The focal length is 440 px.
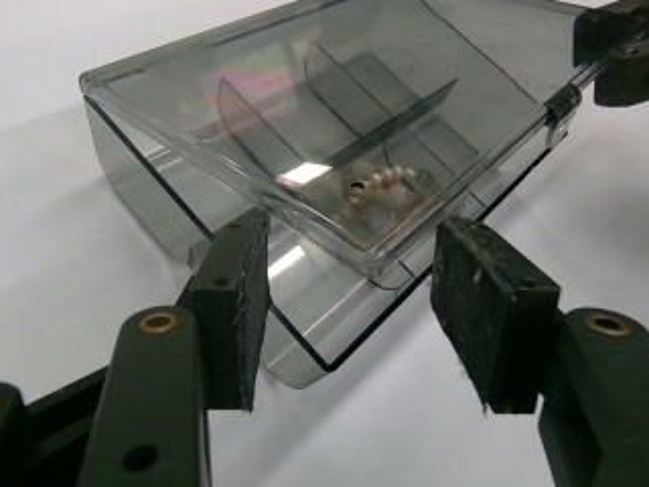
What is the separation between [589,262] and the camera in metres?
0.249

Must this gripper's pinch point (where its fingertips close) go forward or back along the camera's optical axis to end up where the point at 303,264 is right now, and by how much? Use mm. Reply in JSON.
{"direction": "forward", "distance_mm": 76}

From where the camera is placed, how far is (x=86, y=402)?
6.6 centimetres

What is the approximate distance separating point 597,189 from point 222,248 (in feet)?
0.916

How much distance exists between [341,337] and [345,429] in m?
0.034

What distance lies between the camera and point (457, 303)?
86 mm

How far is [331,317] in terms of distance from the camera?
181 millimetres

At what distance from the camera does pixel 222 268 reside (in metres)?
0.077

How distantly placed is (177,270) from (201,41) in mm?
91

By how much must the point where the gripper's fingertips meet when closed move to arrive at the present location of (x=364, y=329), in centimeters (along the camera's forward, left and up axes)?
(2.4, -0.6, -2.5)

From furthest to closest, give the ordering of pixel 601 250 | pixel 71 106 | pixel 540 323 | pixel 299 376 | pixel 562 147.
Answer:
pixel 562 147
pixel 601 250
pixel 71 106
pixel 299 376
pixel 540 323

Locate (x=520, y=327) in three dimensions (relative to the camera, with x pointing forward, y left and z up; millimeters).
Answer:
(69, -30, -13)

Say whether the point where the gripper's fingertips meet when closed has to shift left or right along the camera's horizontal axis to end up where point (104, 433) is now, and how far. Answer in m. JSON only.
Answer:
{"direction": "left", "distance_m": 0.031}

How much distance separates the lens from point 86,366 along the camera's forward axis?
0.145 meters

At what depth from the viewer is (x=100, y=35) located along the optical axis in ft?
0.714

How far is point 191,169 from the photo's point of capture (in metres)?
0.193

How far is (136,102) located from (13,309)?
8.3cm

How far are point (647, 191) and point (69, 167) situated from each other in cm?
34.3

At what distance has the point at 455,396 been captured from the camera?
184mm

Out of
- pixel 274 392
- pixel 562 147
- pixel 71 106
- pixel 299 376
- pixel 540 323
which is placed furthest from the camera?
pixel 562 147

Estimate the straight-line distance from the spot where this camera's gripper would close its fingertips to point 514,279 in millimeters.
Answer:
49

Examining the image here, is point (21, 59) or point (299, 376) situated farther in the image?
point (21, 59)

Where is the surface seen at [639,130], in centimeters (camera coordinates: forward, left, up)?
(33.2, -23.3, 8.3)

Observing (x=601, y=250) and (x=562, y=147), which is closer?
(x=601, y=250)

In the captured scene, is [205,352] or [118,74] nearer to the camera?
[205,352]

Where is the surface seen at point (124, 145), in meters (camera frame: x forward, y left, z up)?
(0.139, 0.064, 0.032)

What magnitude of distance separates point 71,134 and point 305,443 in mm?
158
